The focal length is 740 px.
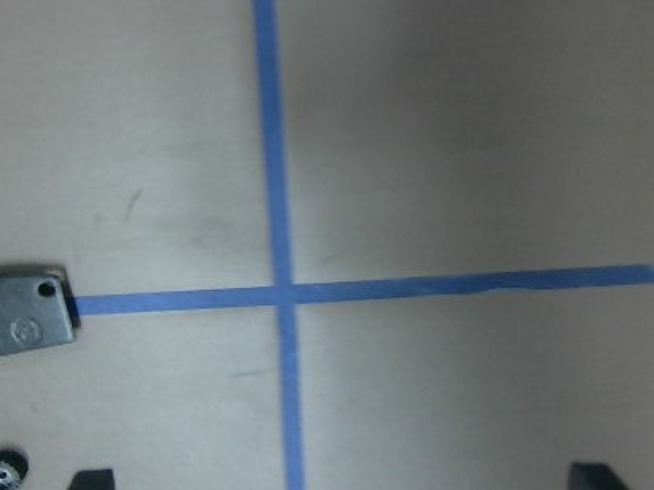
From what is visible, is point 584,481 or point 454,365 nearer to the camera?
point 584,481

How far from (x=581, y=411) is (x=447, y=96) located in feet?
0.587

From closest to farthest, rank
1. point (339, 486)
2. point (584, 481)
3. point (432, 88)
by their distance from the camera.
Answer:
point (584, 481), point (432, 88), point (339, 486)

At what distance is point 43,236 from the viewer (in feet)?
1.184

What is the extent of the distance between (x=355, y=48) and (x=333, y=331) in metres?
0.141

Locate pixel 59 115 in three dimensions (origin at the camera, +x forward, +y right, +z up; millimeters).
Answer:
(345, -129, 62)

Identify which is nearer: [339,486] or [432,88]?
[432,88]

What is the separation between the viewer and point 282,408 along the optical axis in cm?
38.9

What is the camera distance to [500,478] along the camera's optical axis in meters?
0.403

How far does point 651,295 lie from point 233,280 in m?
0.209

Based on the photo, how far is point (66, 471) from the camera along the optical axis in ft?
1.297

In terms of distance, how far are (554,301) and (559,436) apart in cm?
7.5

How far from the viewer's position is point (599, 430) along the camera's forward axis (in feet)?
1.304

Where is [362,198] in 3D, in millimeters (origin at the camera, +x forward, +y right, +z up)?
(361, 17, 23)

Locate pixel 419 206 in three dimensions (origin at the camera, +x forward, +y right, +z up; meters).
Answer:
(0.363, 0.045, 0.019)

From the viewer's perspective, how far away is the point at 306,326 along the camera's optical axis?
37.8 centimetres

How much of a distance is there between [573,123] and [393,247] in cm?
10.3

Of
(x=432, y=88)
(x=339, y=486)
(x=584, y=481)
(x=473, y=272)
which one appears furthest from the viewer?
(x=339, y=486)

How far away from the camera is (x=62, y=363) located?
1.244 ft

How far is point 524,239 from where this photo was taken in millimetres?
369

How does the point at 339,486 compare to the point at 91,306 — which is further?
the point at 339,486

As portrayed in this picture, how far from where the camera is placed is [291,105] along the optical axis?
34.8cm

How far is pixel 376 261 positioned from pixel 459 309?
49 millimetres
